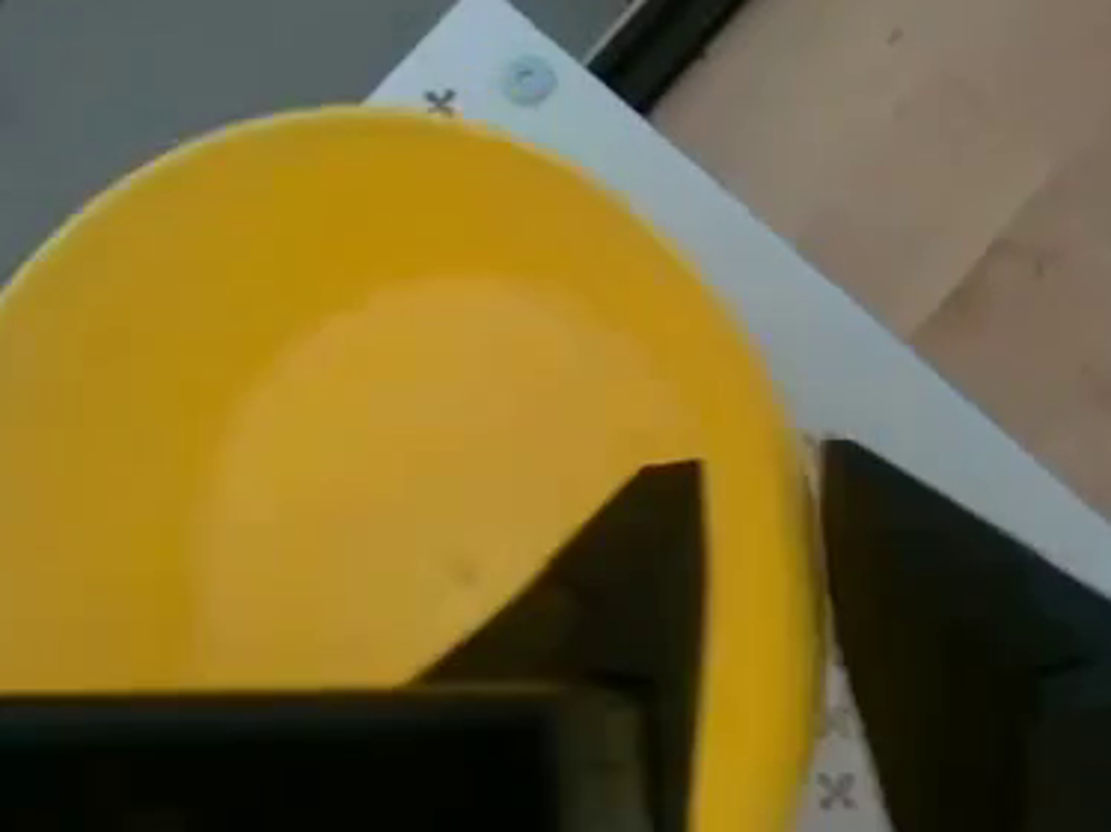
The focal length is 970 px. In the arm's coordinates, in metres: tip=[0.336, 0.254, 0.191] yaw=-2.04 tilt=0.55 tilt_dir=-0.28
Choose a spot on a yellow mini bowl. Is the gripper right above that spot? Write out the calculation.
Yellow mini bowl: pixel (352, 346)
Going straight down, the gripper lands at: (770, 488)
Error right in the image: about -0.064 m
Error up in the image: about 0.020 m
Image right, in the arm's axes = (cos(yaw), sin(yaw)) = (cos(-2.04), sin(-2.04)) = (-0.452, -0.892)
Image up, in the arm's axes = (-sin(yaw), cos(yaw)) = (0.892, -0.452)
Move = error right * image right + error up * image up = -0.064 * (-0.452, -0.892) + 0.020 * (0.892, -0.452) = (0.047, 0.048) m
Target = tip + move = (0.336, 0.254) + (0.047, 0.048) = (0.383, 0.302) m
Length of the move = sqrt(0.047^2 + 0.048^2) = 0.067 m
Lined up (within 0.02 m)? 0.067 >= 0.02, so no
